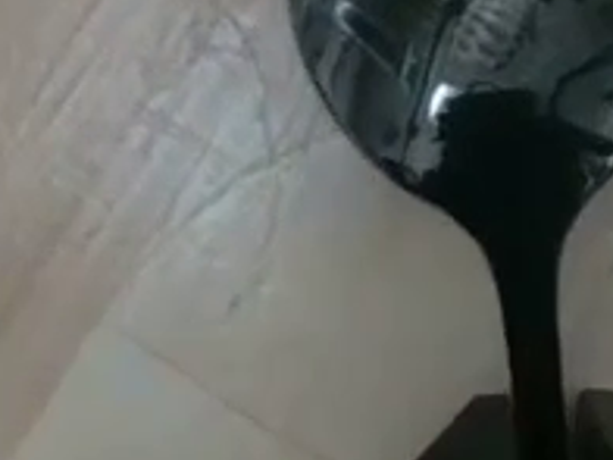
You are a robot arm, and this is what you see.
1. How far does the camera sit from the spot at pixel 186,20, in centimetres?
About 11.0 centimetres from the camera.
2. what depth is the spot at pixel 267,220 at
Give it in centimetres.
The depth is 11.0 centimetres.
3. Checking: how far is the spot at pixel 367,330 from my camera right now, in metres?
Approximately 0.108 metres.
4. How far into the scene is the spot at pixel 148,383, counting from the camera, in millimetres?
Around 112 millimetres.
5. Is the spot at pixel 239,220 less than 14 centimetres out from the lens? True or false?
true
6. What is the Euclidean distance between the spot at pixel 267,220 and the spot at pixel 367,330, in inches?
Approximately 0.6 inches.
